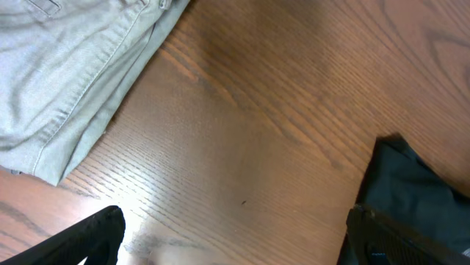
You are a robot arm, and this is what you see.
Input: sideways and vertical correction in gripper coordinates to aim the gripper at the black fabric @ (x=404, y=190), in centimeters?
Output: Right: 26.4 cm, then down: 17.3 cm
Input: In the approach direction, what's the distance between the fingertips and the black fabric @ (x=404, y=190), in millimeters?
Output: 225 mm
